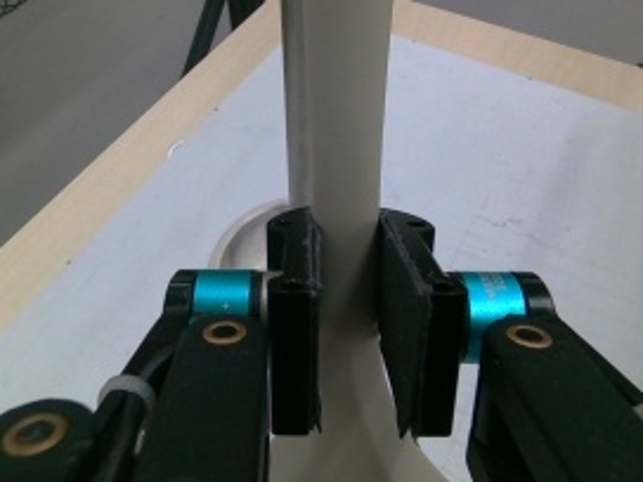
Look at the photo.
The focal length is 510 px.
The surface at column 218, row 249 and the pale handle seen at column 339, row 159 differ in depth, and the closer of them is the pale handle seen at column 339, row 159.
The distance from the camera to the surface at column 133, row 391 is 6 centimetres.
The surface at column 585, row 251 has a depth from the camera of 41 centimetres.
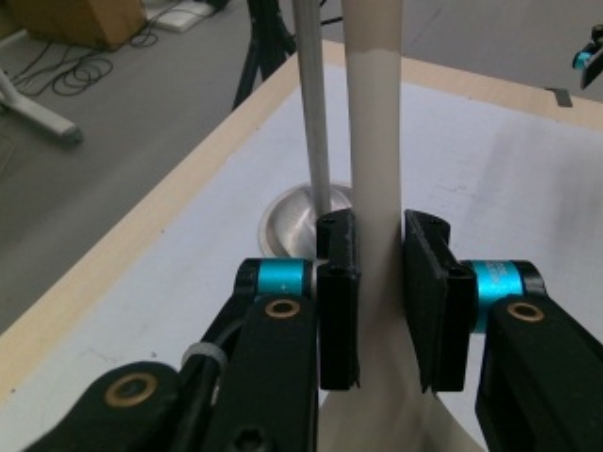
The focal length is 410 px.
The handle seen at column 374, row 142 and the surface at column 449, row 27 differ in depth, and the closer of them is the handle seen at column 374, row 142.
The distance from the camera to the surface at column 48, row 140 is 163 centimetres.
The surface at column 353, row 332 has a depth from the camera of 8 centimetres.
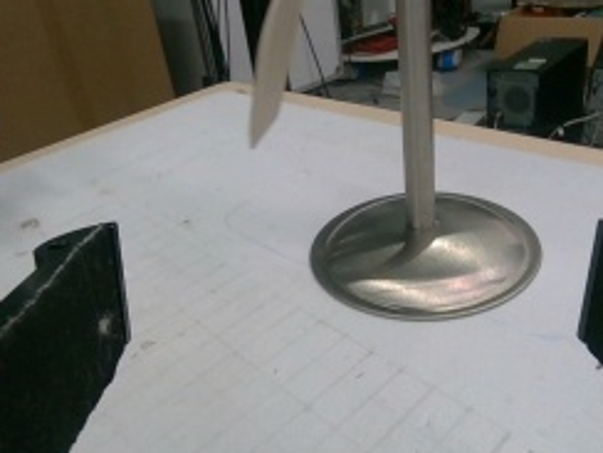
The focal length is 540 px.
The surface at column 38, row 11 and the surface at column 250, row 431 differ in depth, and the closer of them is the surface at column 250, row 431.
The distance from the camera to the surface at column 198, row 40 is 228 centimetres.
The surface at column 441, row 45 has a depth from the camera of 298 centimetres.
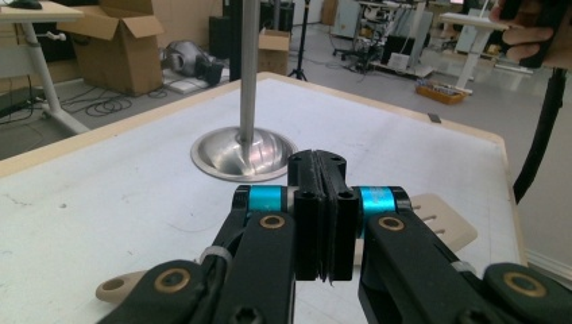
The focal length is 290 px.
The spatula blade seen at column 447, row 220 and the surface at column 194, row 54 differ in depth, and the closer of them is the spatula blade seen at column 447, row 220.
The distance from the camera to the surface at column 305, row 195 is 7 centimetres.
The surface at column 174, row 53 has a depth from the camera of 235 centimetres.
